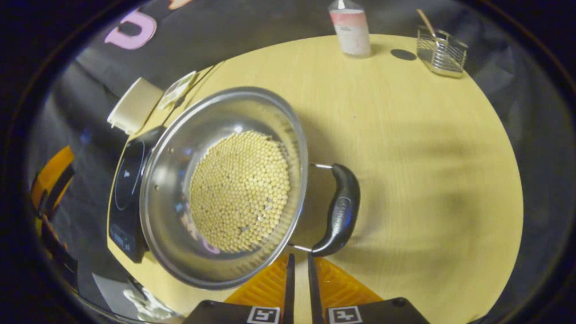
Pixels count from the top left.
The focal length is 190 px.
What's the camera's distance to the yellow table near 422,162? roughly 17.6cm
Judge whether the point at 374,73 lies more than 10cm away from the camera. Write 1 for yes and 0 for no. 1
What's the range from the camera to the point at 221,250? roughly 20.9cm
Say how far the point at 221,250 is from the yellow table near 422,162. roughly 29.1cm
